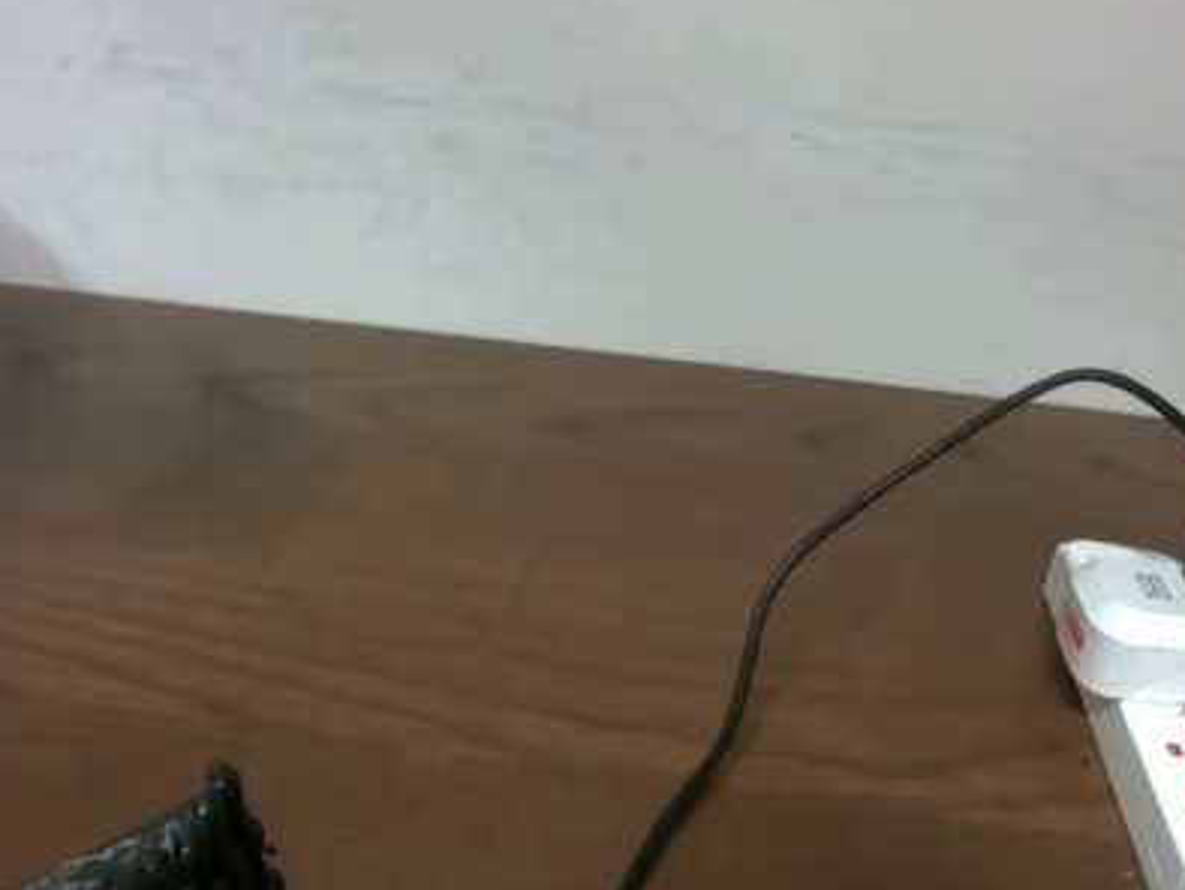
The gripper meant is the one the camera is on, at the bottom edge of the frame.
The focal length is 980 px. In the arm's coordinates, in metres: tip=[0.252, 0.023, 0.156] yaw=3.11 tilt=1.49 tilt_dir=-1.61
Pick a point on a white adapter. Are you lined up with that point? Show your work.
White adapter: pixel (1174, 644)
Going straight down, the gripper lands: below the picture
Offset right in the picture ≈ 0.155 m
Offset up in the picture ≈ 0.200 m
Picture right, in the arm's axes = (cos(yaw), sin(yaw)) = (cos(3.11), sin(3.11)) = (-1.000, 0.032)
Picture up, in the arm's axes = (-sin(yaw), cos(yaw)) = (-0.032, -1.000)
Move = offset right × picture right + offset up × picture up = 0.155 × (-1.000, 0.032) + 0.200 × (-0.032, -1.000) = (-0.161, -0.195) m
New position = tip + move = (0.252, 0.023) + (-0.161, -0.195) = (0.091, -0.172) m
Length of the move = √((-0.161)² + (-0.195)²) = 0.253 m
Lined up (within 0.02 m)? 0.253 ≥ 0.02, so no
